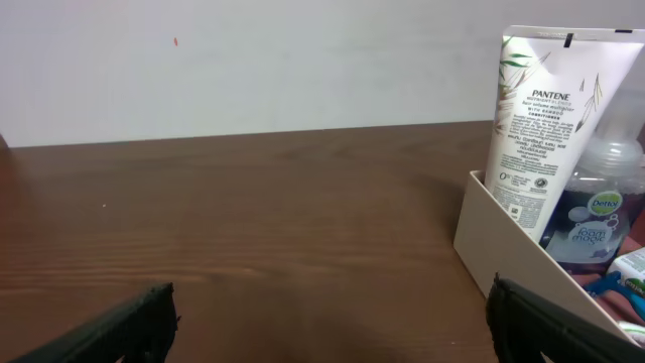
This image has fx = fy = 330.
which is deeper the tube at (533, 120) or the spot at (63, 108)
spot at (63, 108)
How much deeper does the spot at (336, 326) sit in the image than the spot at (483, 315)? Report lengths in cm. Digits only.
18.4
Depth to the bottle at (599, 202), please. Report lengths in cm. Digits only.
25.9
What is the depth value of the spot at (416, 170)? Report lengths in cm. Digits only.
47.6
